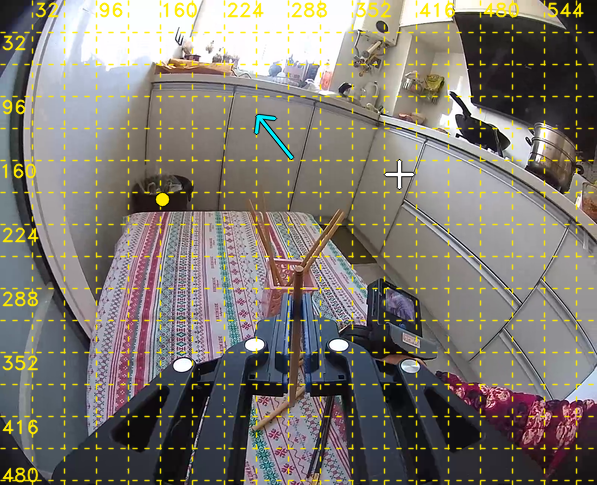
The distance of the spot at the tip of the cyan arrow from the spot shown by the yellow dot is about 57.4 cm.
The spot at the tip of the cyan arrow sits 96.0 cm from the camera.
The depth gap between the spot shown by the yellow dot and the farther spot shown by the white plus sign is 26.5 cm.
